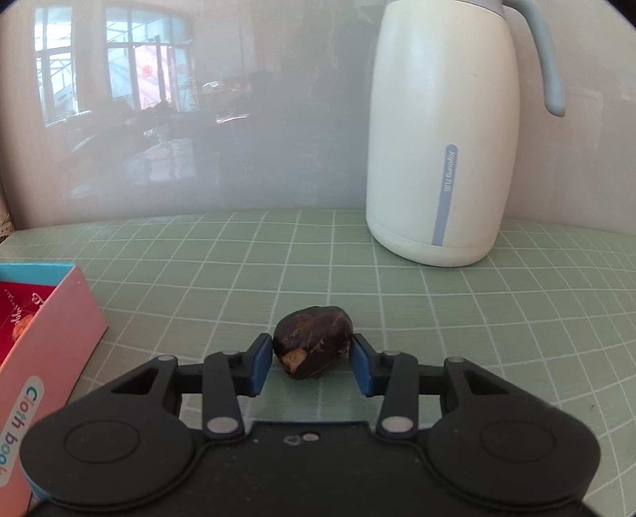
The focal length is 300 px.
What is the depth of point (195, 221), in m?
0.300
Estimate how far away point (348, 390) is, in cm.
14.2
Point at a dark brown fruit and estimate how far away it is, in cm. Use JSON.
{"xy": [310, 338], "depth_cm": 12.2}
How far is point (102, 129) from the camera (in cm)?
29.5
